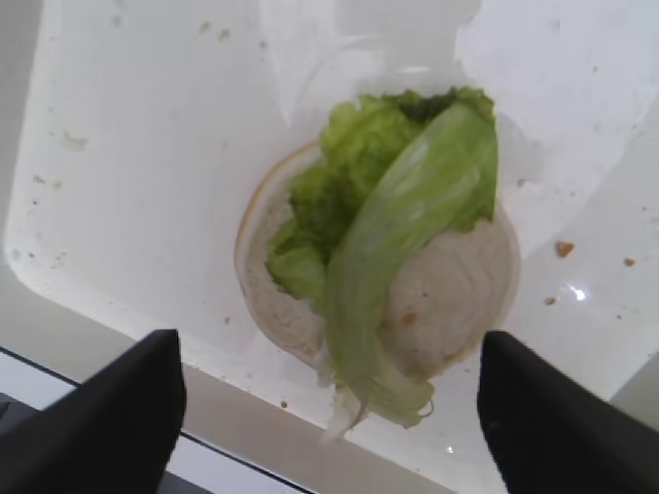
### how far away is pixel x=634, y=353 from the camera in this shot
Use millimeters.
About 180 mm

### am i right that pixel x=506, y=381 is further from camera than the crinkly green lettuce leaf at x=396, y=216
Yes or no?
No

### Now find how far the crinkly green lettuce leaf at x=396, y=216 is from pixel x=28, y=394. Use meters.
About 0.20 m

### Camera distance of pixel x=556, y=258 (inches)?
About 7 in

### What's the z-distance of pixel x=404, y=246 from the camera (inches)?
About 6 in

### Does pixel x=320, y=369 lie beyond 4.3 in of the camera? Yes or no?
Yes

